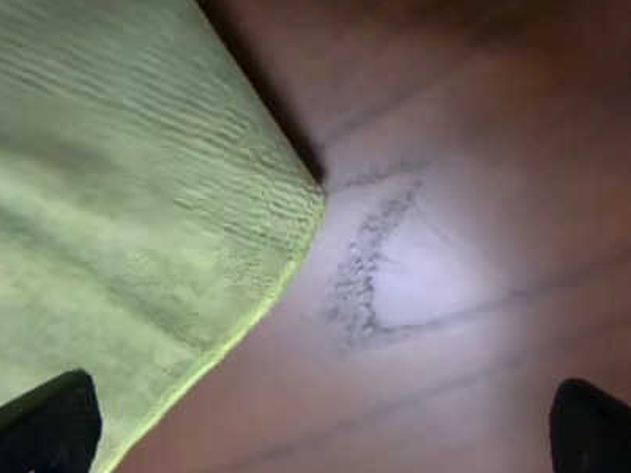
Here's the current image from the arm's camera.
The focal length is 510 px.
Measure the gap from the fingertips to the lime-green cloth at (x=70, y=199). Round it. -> Approximately 0.09 m
